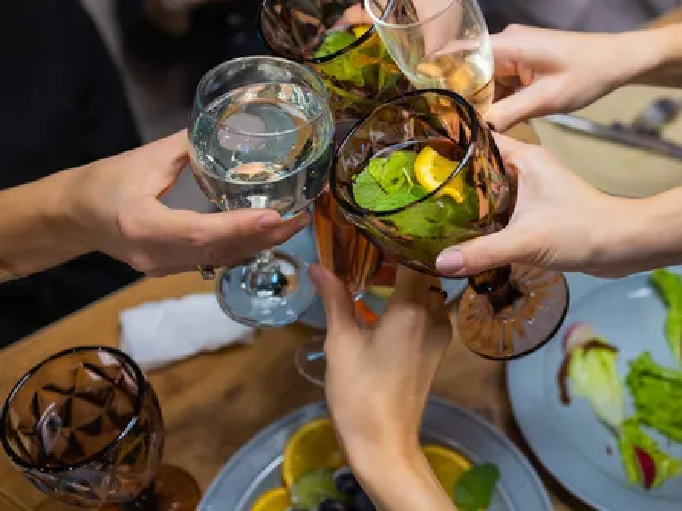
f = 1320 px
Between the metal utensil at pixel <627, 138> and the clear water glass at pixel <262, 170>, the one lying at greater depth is the metal utensil.
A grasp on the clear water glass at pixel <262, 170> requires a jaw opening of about 74 mm.
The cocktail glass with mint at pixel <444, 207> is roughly 75 mm across.
